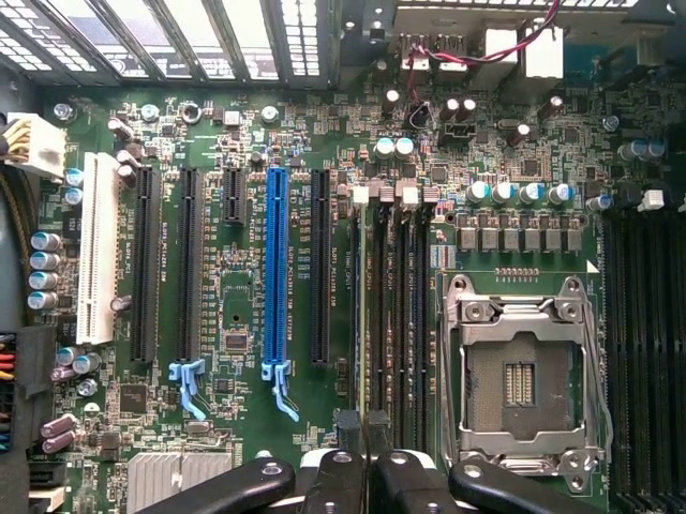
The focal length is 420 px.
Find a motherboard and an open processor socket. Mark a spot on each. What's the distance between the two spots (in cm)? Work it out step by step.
Motherboard: at (235, 320), depth: about 20.3 cm
Open processor socket: at (521, 374), depth: about 20.3 cm
Difference across the image: about 14.0 cm
Depth difference = 20.3 - 20.3 = 0.0 cm
Distance = sqrt(difference across the image^2 + depth difference^2) = sqrt(14.0^2 + 0.0^2) = 14.0 cm
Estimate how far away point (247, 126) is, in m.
0.209
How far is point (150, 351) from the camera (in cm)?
19.4
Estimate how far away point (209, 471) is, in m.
0.192
